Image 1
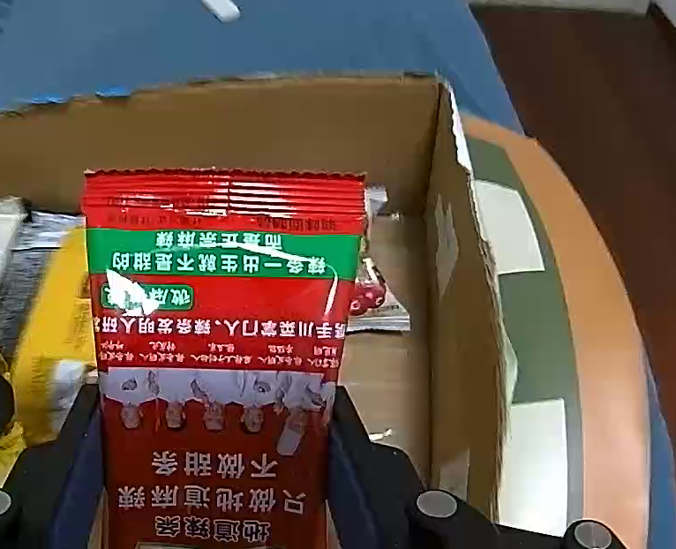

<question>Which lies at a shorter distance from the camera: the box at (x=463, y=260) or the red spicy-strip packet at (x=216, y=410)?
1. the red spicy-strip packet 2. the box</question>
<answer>1. the red spicy-strip packet</answer>
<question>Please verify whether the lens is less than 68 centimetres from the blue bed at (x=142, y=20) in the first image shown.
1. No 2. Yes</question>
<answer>1. No</answer>
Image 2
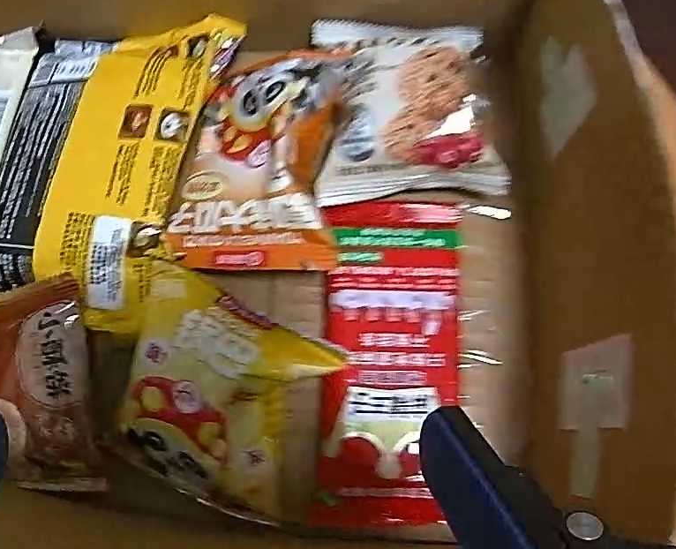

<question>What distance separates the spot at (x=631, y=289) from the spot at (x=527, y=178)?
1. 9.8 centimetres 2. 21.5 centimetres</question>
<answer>1. 9.8 centimetres</answer>
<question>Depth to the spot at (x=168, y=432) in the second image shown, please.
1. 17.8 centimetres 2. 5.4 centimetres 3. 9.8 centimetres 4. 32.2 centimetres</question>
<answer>1. 17.8 centimetres</answer>
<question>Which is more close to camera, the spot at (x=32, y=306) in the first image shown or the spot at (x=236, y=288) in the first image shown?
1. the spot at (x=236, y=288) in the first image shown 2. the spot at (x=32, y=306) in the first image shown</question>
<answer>1. the spot at (x=236, y=288) in the first image shown</answer>
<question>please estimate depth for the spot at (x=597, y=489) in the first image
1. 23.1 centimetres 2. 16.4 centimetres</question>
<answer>1. 23.1 centimetres</answer>
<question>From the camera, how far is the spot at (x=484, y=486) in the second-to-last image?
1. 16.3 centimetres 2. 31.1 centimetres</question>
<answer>1. 16.3 centimetres</answer>
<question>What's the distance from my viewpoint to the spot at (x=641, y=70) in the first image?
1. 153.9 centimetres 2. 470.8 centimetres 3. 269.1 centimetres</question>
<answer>1. 153.9 centimetres</answer>
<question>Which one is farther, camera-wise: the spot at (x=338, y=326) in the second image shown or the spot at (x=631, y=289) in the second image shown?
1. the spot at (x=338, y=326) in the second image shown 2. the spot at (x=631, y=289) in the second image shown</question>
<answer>1. the spot at (x=338, y=326) in the second image shown</answer>
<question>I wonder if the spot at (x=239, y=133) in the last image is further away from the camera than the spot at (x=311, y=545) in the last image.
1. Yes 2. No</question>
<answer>1. Yes</answer>
